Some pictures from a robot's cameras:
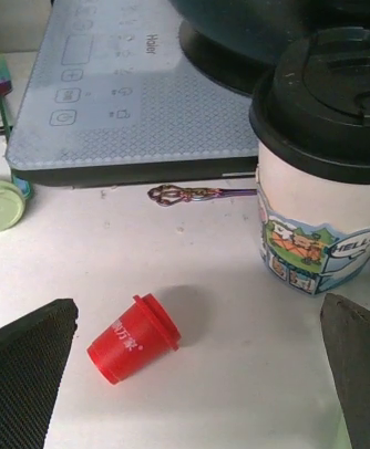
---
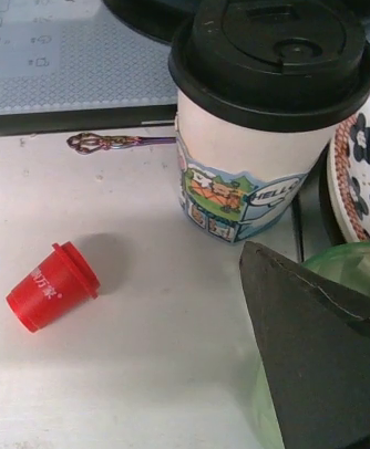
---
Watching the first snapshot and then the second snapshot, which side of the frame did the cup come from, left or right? Right
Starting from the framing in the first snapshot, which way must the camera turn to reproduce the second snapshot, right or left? Right
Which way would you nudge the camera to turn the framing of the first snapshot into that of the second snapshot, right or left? Right
